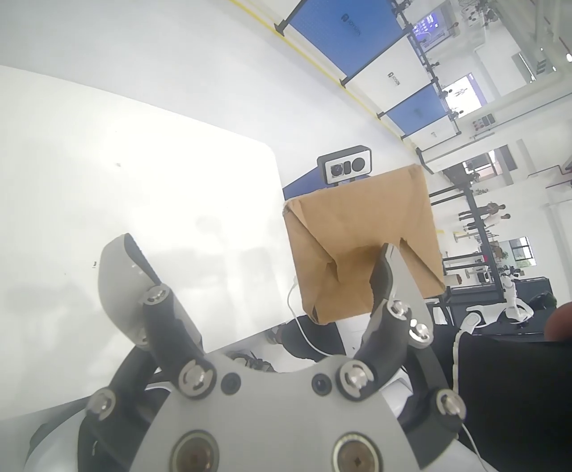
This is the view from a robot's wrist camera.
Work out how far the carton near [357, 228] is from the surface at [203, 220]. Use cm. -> about 45.9cm
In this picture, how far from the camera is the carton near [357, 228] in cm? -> about 13.7cm
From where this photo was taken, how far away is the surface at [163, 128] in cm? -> about 52.1cm
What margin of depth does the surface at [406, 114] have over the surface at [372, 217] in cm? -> about 437.4cm
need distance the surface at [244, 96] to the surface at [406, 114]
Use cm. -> about 431.7cm
